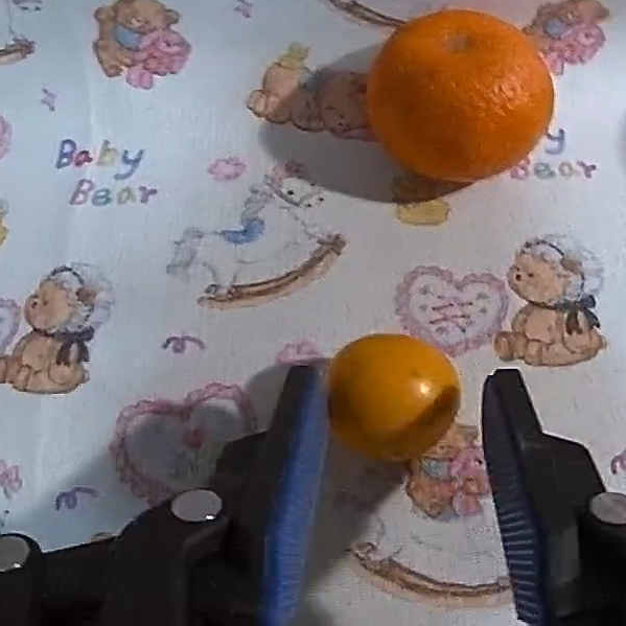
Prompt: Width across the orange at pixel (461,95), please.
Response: 5.0 cm

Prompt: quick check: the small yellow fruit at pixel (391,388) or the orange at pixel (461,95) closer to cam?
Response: the small yellow fruit

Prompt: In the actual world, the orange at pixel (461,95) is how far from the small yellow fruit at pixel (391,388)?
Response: 7.5 cm

